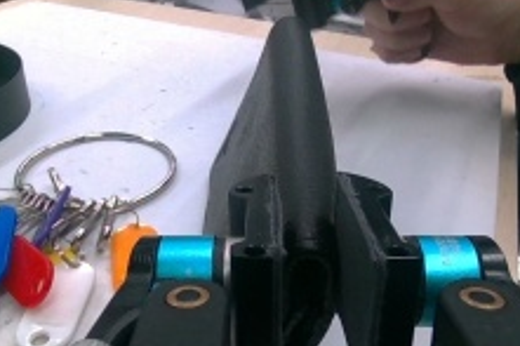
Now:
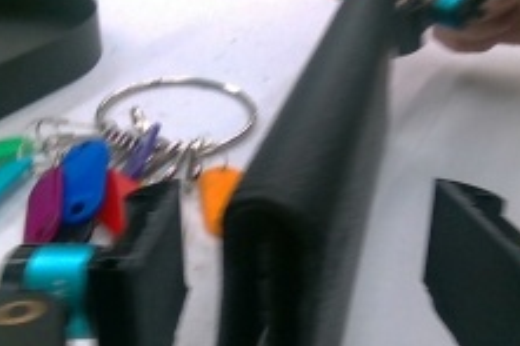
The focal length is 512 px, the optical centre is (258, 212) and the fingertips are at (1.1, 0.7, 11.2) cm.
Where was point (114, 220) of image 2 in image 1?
[19, 287]
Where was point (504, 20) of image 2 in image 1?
[423, 30]
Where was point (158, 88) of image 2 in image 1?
[83, 144]
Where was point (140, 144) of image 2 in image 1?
[53, 207]
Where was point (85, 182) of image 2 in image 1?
out of view
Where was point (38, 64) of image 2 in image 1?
out of view
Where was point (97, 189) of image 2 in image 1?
[2, 257]
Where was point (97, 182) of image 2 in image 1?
[3, 250]
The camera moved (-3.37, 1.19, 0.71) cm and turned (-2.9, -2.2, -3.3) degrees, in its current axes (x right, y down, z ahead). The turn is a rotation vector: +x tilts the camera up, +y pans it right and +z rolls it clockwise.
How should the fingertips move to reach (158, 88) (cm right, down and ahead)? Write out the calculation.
In image 1: (83, 144)
Lens distortion: small
With the camera's turn undone = (83, 144) rotated by (2.9, 2.2, 3.3) degrees = (108, 109)
Parallax in x = 108 − 158 = -50 px
Pixels from centre = 108 − 258 = -150 px
Depth = (focal length × move right − pixels from centre × move ahead) / parallax = (512 × (-3.37) − (-150) × 0.71) / (-50) = (-1725.44 − (-106.5)) / (-50) = -1618.94 / (-50) = 32.4 cm
Right of the camera = (x − centre x) × depth / focal length = (158 − 258) × 32.4 / 512 = -6.3 cm
Down from the camera = (y − centre y) × depth / focal length = (88 − 212) × 32.4 / 512 = -7.8 cm
From the fingertips = (right, down, depth) − fingertips = (-6.3, -7.8, 32.4) − (1.1, 0.7, 11.2) = (-7.4, -8.5, 21.2) cm
Between the fingers? no
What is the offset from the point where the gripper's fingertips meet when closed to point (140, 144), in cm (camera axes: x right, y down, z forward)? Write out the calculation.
In image 1: (53, 207)
Lens distortion: small
With the camera's turn undone = (53, 207) rotated by (2.9, 2.2, 3.3) degrees = (76, 170)
Parallax in x = 76 − 140 = -64 px
Pixels from centre = 76 − 258 = -182 px
Depth = (focal length × move right − pixels from centre × move ahead) / parallax = (512 × (-3.37) − (-182) × 0.71) / (-64) = (-1725.44 − (-129.22)) / (-64) = -1596.22 / (-64) = 24.9 cm
Right of the camera = (x − centre x) × depth / focal length = (140 − 258) × 24.9 / 512 = -5.7 cm
Down from the camera = (y − centre y) × depth / focal length = (144 − 212) × 24.9 / 512 = -3.3 cm
From the fingertips = (right, down, depth) − fingertips = (-5.7, -3.3, 24.9) − (1.1, 0.7, 11.2) = (-6.8, -4.0, 13.7) cm
Between the fingers? no
